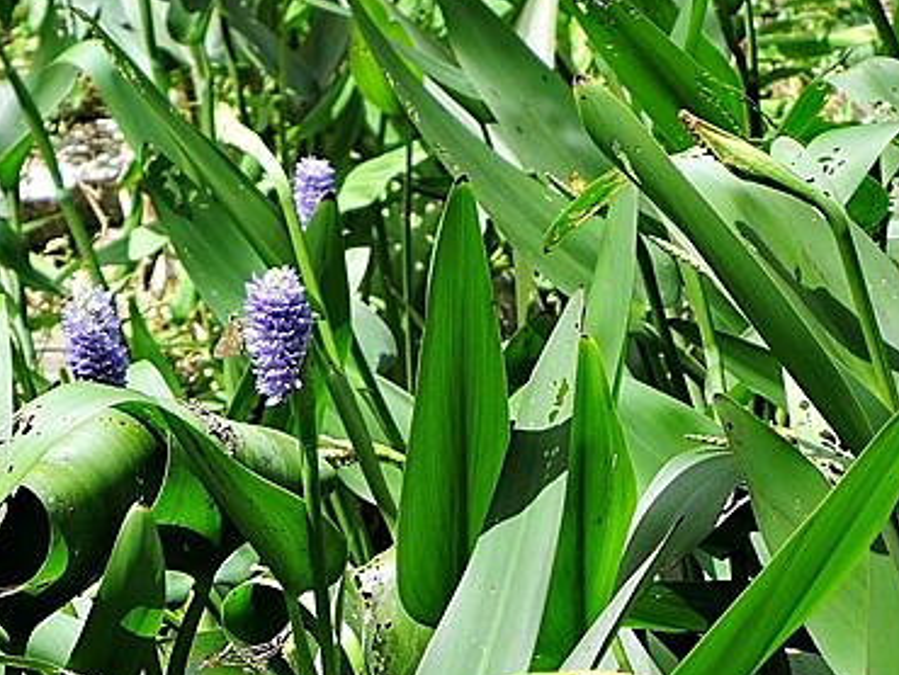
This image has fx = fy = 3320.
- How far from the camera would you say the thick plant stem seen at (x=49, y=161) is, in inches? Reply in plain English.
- In this image, the depth of the thick plant stem seen at (x=49, y=161) is roughly 96.3 in.
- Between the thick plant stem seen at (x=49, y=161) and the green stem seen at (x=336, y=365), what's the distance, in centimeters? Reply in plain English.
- The thick plant stem seen at (x=49, y=161) and the green stem seen at (x=336, y=365) sit about 56.2 cm from each other.
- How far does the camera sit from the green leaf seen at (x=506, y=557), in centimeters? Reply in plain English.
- The green leaf seen at (x=506, y=557) appears at a camera distance of 161.3 cm.
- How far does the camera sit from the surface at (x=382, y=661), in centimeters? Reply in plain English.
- The surface at (x=382, y=661) sits 173.2 cm from the camera.
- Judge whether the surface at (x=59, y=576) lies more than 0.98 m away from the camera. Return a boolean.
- True
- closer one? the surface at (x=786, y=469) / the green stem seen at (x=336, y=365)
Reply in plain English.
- The surface at (x=786, y=469) and the green stem seen at (x=336, y=365) differ in depth, and the closer of them is the surface at (x=786, y=469).
